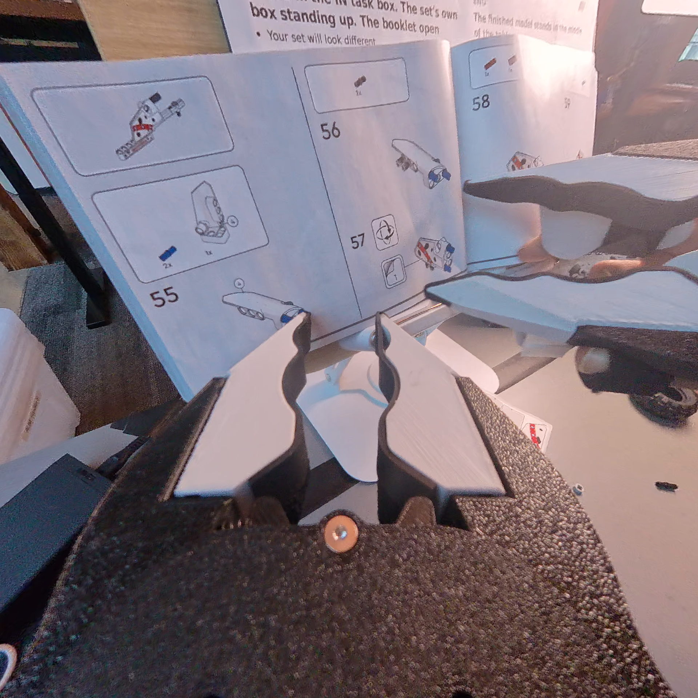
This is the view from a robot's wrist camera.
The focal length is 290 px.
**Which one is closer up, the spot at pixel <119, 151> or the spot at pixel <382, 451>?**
spot at pixel <382, 451>

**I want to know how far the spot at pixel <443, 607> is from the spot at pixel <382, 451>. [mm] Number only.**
32

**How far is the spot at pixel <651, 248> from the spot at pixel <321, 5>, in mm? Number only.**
190

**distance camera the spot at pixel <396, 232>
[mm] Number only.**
165

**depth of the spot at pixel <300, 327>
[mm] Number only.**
120

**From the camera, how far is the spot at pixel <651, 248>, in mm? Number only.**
145

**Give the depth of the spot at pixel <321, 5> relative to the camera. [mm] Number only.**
126

